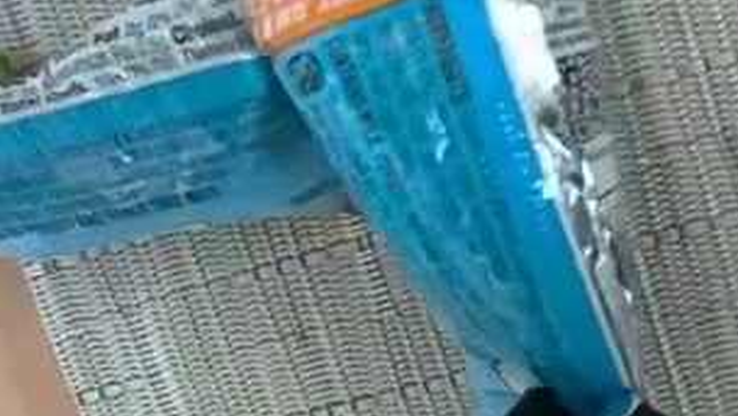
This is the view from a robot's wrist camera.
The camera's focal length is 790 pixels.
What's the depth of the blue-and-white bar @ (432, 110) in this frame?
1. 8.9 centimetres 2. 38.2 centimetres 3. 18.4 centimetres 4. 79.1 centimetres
1
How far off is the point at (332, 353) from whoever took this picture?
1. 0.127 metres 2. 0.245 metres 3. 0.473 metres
1
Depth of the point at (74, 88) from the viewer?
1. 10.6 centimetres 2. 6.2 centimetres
1
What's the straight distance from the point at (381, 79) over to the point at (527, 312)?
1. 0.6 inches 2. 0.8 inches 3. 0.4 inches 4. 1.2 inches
4
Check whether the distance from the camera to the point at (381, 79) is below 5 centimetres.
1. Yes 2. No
2
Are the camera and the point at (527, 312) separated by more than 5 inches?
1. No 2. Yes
1
